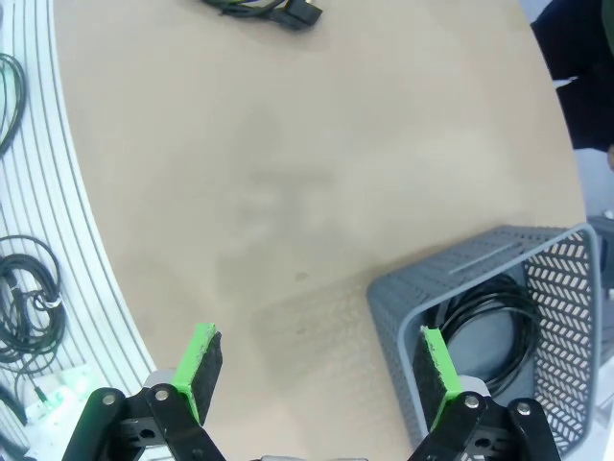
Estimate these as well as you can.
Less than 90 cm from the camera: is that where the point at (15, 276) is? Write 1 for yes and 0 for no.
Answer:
1
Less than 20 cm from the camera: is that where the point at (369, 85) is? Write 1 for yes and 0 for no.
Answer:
0
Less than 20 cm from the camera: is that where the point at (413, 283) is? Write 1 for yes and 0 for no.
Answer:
0
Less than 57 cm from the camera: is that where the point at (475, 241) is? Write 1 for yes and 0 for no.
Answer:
1
